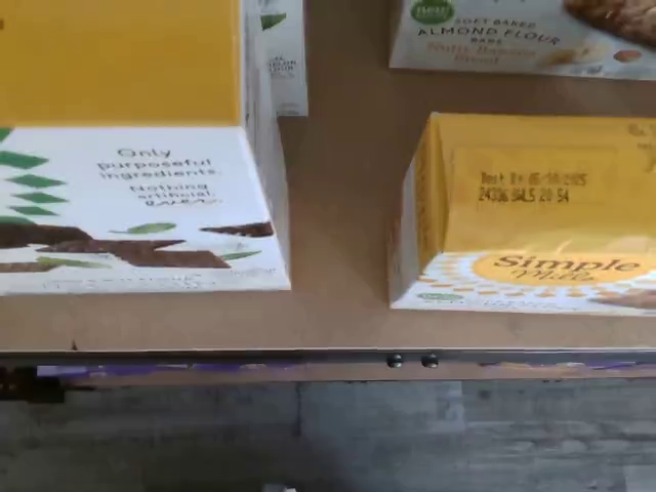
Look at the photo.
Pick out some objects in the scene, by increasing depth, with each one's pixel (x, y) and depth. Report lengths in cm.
1. yellow and white box: [140, 150], 12.6 cm
2. yellow and white box: [499, 213], 17.9 cm
3. yellow and white box: [283, 21], 24.5 cm
4. yellow and white box: [614, 39], 30.0 cm

